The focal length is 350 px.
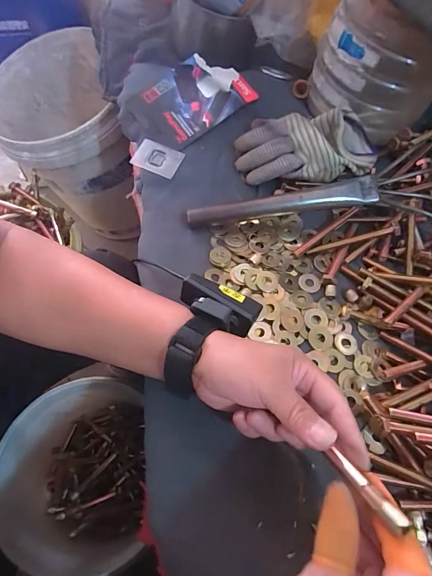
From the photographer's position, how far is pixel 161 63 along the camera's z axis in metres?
0.523

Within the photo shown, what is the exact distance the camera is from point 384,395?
0.336m

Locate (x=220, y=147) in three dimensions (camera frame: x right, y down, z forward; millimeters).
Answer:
(6, -185, 464)

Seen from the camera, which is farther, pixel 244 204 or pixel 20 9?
pixel 20 9

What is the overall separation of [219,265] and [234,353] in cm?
15.2

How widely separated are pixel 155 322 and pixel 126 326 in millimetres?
25

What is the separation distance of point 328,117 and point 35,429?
2.090ft

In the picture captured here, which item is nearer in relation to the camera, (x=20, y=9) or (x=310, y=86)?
(x=310, y=86)

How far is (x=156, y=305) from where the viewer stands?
29.2 cm

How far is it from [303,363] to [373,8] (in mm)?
392

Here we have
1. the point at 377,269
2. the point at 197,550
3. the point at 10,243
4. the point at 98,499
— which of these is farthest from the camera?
the point at 98,499

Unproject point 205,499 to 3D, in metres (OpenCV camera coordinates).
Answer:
(-0.009, 0.181, 0.300)

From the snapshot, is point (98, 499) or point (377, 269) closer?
point (377, 269)

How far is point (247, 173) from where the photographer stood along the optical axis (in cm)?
45.0

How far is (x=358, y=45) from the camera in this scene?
1.306 feet

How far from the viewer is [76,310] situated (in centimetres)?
29.4

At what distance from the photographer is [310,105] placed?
0.483m

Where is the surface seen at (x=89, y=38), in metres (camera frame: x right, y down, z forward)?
(-0.267, -0.528, 0.743)

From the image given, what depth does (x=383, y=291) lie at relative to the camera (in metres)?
0.381

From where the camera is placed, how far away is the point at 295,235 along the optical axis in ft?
1.399

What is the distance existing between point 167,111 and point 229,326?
33.2 centimetres

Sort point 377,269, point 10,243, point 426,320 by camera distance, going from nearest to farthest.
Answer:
point 10,243, point 426,320, point 377,269

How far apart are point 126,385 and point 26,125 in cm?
64.7
